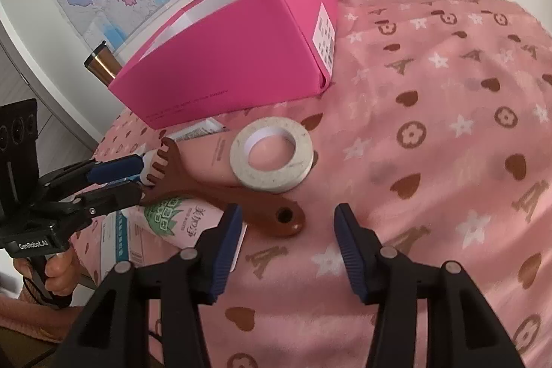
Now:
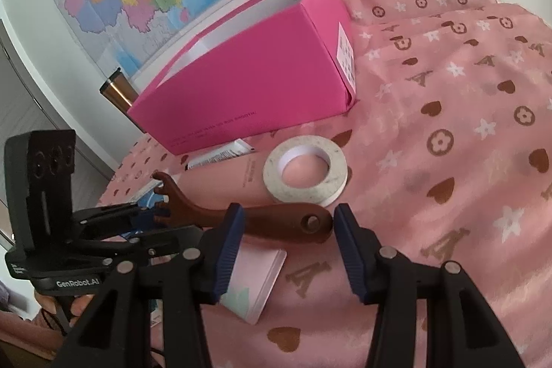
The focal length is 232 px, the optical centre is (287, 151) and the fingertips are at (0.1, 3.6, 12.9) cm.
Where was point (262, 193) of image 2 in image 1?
[228, 174]
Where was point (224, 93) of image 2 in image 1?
[199, 71]
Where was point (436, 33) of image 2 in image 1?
[424, 21]
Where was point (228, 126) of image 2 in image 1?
[203, 103]
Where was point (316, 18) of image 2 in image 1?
[292, 0]
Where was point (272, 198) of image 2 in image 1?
[237, 180]
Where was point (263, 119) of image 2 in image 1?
[236, 98]
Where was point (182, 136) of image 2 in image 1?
[160, 111]
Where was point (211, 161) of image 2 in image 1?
[184, 138]
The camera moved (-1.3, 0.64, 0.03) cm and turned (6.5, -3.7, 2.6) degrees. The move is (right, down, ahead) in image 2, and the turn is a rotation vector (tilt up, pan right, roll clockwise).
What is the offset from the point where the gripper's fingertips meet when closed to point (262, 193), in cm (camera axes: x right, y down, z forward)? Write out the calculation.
Same point in image 1: (228, 174)
Lens distortion: small
With the camera's turn undone = (228, 174) rotated by (-6.5, 3.7, -2.6) degrees = (244, 203)
Shift in x = 244 - 262 = -18 px
Pixels from centre = 244 - 287 = -43 px
Depth = (focal length * move right - pixels from centre * move ahead) / shift = (232 * (-1.3) - (-43) * 0.03) / (-18) = (-301.6 - (-1.29)) / (-18) = -300.31 / (-18) = 16.7 cm
Right of the camera = (x - centre x) * depth / focal length = (262 - 287) * 16.7 / 232 = -1.8 cm
Down from the camera = (y - centre y) * depth / focal length = (193 - 151) * 16.7 / 232 = 3.0 cm
Offset = (right, down, depth) - fingertips = (-1.8, 3.0, 16.7) - (0.1, 3.6, 12.9) = (-1.9, -0.6, 3.8) cm
Between the fingers? no
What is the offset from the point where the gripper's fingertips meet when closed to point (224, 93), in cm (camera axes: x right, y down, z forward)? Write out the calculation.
Same point in image 1: (199, 71)
Lens distortion: too large to triangulate
Depth by eye: about 21.2 cm
Right of the camera: about -6.0 cm
Down from the camera: about -5.5 cm
Offset = (right, down, depth) - fingertips = (-6.0, -5.5, 21.2) - (0.1, 3.6, 12.9) = (-6.1, -9.1, 8.3) cm
Between the fingers? no
